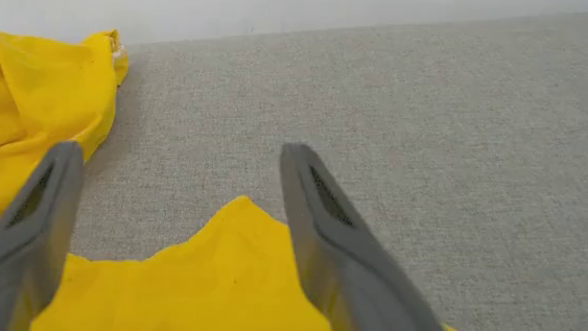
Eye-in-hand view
(1) The spot at (301, 28) closer than the spot at (534, 315)? (yes/no)
Solution: No
(2) Compare the spot at (395, 142) with the spot at (64, 121): which one is closer to the camera?
Solution: The spot at (64, 121)
(3) From the spot at (311, 185), how far is the spot at (64, 121)? No need to be exact.
Solution: 21 centimeters
(4) am i right that the spot at (311, 185) is further from camera than the spot at (490, 216)
(yes/no)
Solution: No
(5) Give the depth of the spot at (402, 204) relative to the camera. No need to be exact.
Solution: 28 centimeters
